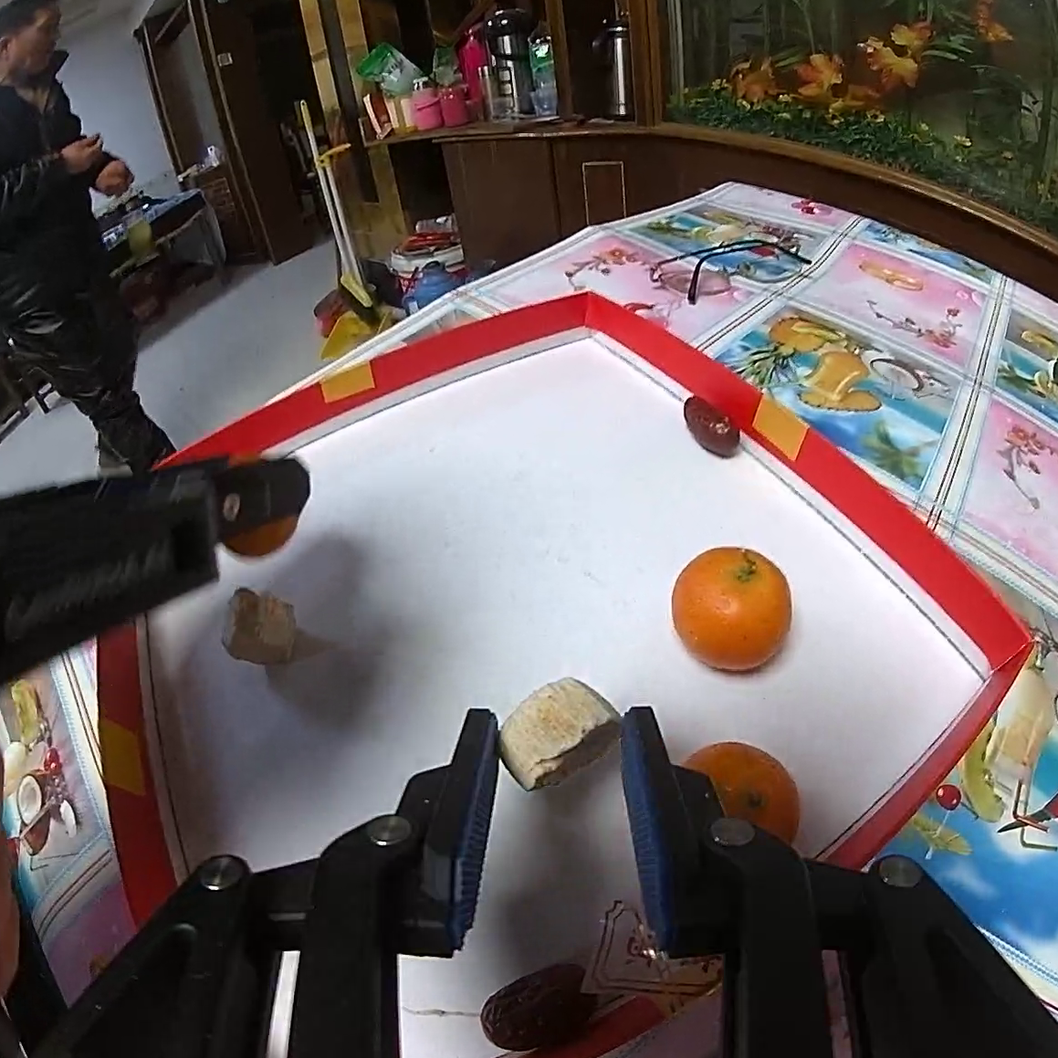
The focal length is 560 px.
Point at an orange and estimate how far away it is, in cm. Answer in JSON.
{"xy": [731, 595], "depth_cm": 14.1}
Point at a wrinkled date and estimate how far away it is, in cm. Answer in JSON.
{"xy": [543, 1007], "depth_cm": 9.6}
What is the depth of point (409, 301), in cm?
147.1
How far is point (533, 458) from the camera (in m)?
0.220
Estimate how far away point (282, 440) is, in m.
0.232
